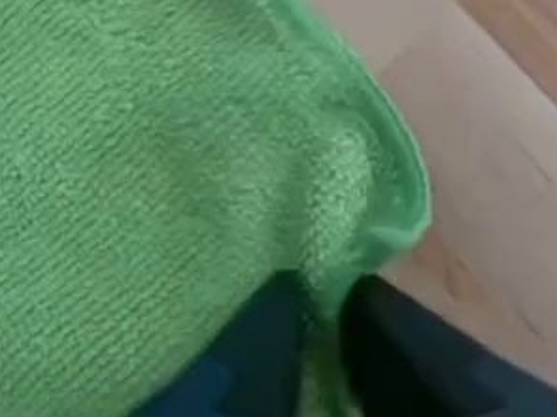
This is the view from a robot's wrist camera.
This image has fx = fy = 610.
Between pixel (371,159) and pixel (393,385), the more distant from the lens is pixel (371,159).
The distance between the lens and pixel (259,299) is 91 mm.
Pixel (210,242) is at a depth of 112 mm.
